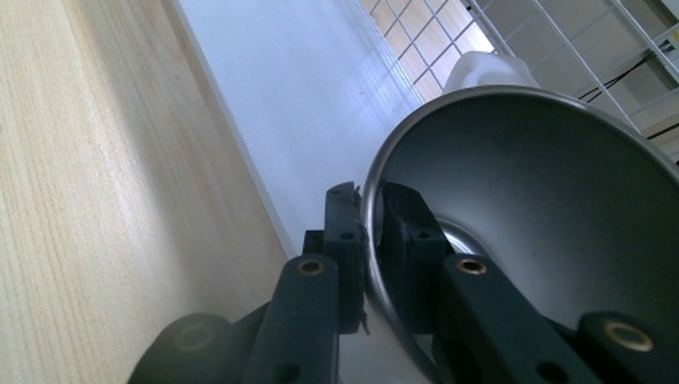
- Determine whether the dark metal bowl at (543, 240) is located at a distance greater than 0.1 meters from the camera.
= yes
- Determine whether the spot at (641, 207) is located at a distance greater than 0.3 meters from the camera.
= no
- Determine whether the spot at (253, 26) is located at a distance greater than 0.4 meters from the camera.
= no
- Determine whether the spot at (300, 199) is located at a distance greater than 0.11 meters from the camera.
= yes
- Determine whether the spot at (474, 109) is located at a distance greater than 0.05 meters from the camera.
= yes
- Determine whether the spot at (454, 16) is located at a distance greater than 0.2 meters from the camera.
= yes
